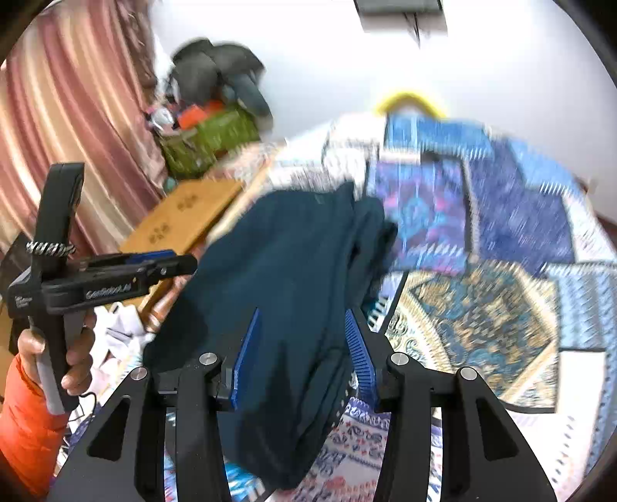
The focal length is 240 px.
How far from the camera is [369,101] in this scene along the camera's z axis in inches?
41.04

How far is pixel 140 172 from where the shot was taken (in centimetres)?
124.5

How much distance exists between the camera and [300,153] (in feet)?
1.734

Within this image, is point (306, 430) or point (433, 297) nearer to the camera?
point (306, 430)

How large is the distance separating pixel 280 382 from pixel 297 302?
0.069 m

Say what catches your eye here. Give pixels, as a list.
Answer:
- orange sleeve (27,425)

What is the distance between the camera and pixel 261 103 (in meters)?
1.246

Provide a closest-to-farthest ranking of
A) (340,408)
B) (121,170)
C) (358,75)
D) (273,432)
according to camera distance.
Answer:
(273,432), (340,408), (358,75), (121,170)

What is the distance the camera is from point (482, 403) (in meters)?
0.048

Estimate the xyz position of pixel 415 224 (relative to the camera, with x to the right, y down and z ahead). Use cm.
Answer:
(18.0, -4.9, 34.7)

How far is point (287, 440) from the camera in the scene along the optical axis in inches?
5.48

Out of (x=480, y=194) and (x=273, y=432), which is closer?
(x=273, y=432)

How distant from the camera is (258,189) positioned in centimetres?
50.4

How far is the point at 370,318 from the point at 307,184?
1.066 feet

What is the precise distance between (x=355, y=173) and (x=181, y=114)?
126.1 cm

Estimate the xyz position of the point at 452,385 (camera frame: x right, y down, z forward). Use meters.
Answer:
(0.052, 0.045, 0.061)

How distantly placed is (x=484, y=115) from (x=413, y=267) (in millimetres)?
1159

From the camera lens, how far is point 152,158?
4.381 ft
